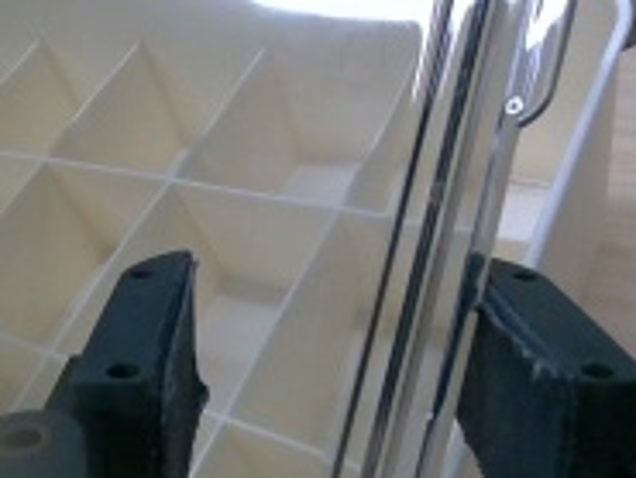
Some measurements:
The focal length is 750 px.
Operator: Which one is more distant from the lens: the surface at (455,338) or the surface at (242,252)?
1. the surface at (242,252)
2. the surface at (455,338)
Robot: 1
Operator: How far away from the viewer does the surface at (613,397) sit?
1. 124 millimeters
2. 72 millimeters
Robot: 2
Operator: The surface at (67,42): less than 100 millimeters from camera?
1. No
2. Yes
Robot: 1
